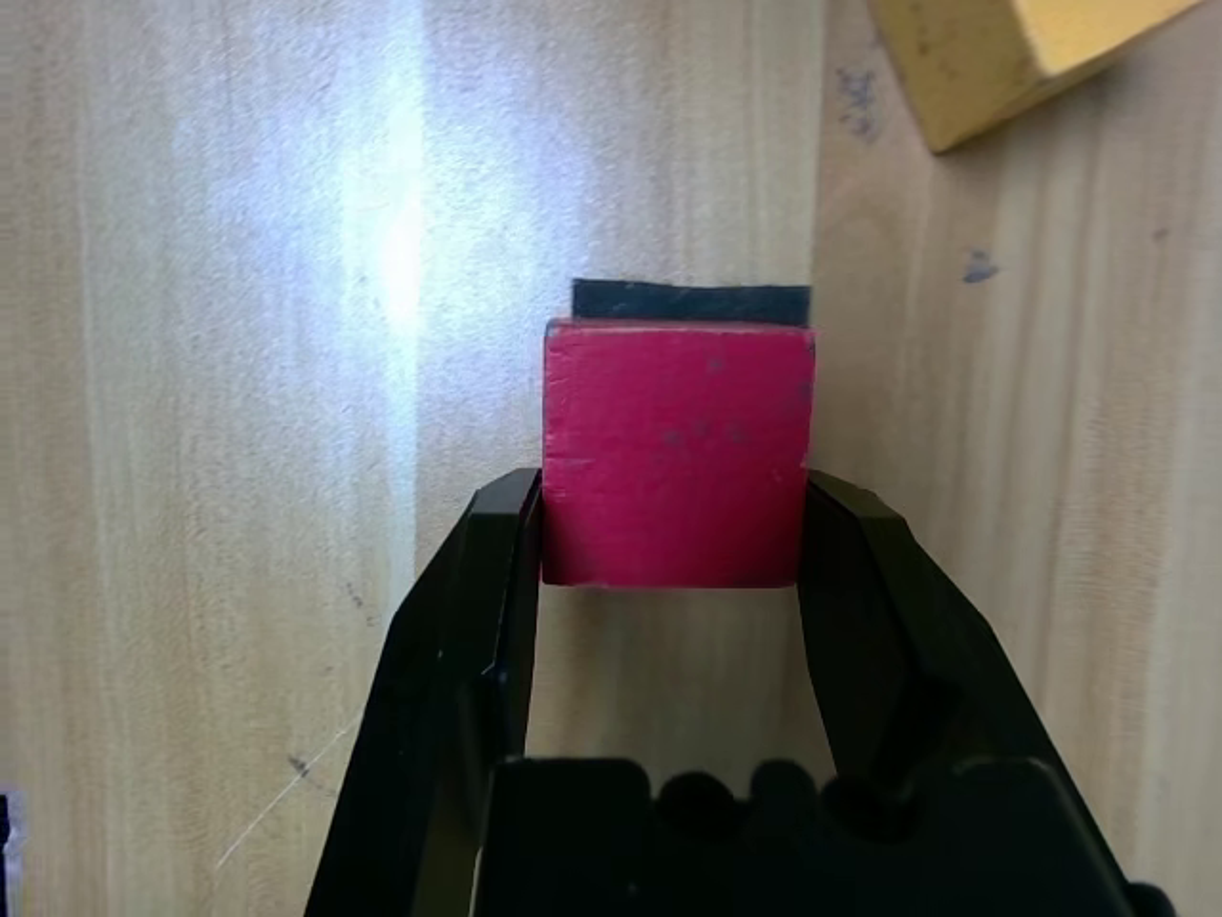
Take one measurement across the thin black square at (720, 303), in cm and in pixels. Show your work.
Actual size ≈ 4.8 cm
Edge pixels: (571, 299), (810, 306)
Size in the image = √((810 − 571)² + (306 − 299)²) = 239 px
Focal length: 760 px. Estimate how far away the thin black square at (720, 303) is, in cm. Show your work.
Distance = focal length × actual size / size in the image = 760 × 4.8 / 239 = 15.3 cm
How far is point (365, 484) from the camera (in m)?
0.157
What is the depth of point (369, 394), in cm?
15.4
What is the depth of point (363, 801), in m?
0.066
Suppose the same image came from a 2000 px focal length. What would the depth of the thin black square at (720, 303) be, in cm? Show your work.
Distance = focal length × actual size / size in the image = 2000 × 4.8 / 239 = 40.2 cm
